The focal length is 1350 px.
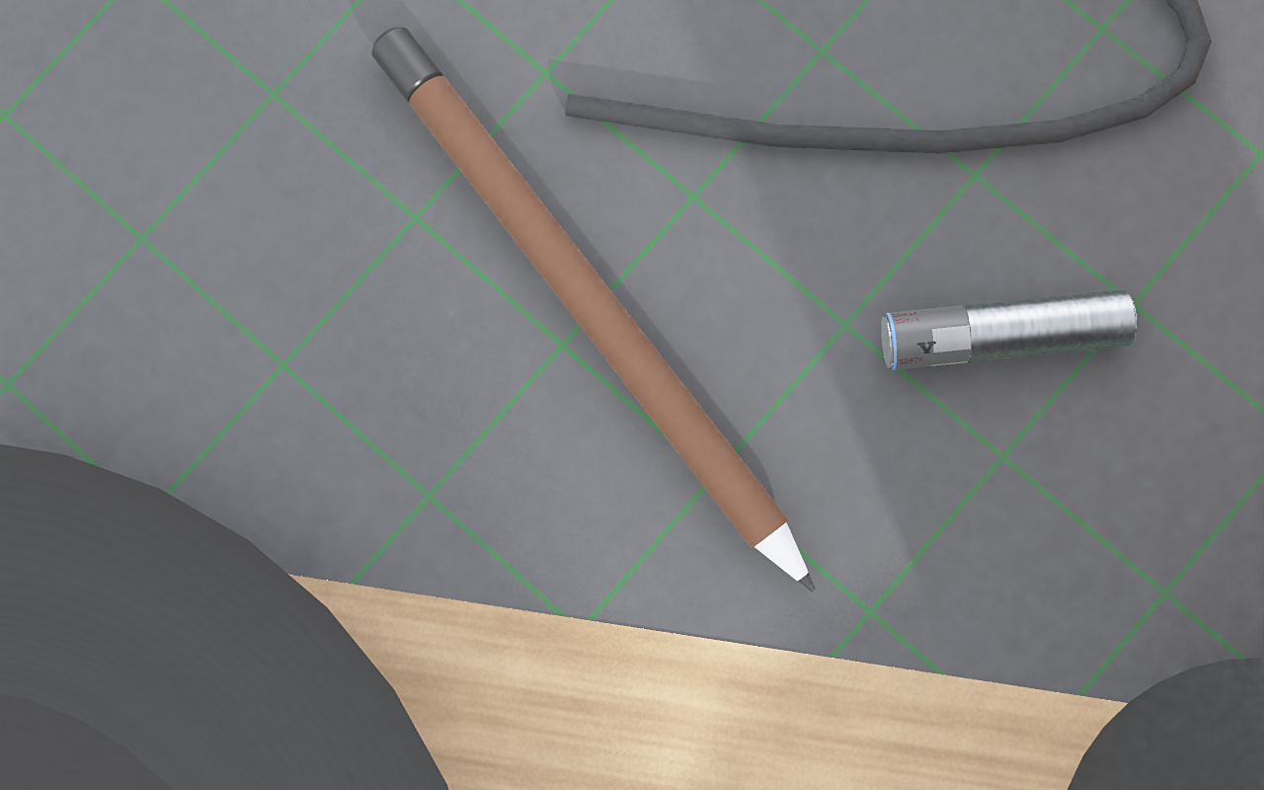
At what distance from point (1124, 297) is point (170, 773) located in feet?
0.631

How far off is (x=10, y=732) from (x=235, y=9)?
0.143m

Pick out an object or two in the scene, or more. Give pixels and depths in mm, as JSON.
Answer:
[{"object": "battery", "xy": [1008, 329], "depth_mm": 241}]

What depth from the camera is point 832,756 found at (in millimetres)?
244

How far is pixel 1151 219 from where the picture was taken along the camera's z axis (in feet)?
0.829

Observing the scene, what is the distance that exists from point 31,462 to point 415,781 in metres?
0.089

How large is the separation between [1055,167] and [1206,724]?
105 millimetres

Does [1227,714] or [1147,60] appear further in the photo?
[1147,60]

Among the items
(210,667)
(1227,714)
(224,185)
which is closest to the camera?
(1227,714)

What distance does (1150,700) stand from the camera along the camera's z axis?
0.236 metres

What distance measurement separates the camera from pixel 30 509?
0.788 feet

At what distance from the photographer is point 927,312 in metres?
0.244

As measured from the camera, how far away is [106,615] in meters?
0.241

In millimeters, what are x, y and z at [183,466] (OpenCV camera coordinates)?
(-85, 14, 255)

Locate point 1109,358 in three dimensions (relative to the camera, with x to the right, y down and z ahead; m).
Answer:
(0.089, -0.007, 0.250)

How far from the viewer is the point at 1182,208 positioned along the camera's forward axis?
25.3cm

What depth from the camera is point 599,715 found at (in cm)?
24.6
